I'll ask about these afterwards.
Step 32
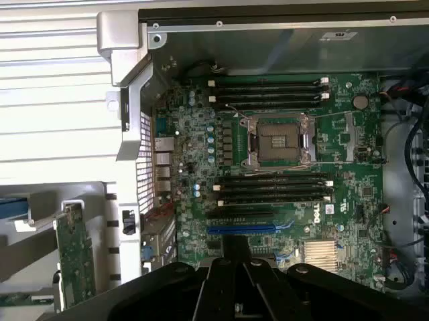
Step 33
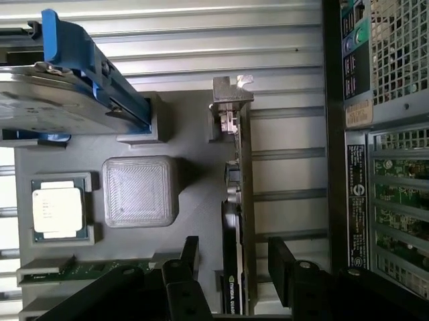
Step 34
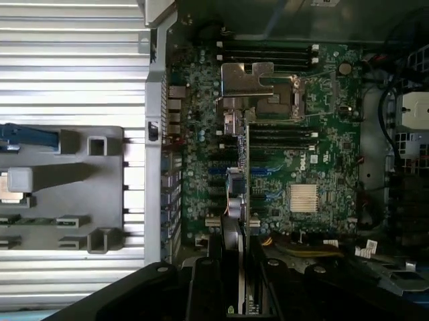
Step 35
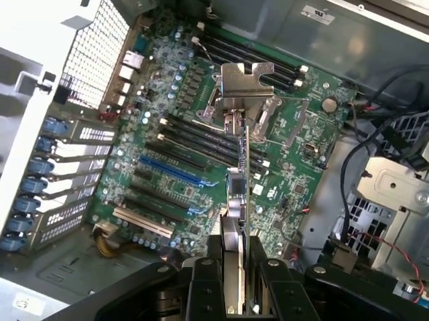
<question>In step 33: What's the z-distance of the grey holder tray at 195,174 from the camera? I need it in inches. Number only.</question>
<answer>9.6</answer>
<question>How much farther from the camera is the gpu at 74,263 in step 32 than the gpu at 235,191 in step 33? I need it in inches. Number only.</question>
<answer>5.8</answer>
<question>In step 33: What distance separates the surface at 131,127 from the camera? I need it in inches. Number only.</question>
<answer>8.0</answer>
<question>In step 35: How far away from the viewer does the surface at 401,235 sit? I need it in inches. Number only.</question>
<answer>11.2</answer>
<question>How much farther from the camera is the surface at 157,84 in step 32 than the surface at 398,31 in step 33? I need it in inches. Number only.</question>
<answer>3.5</answer>
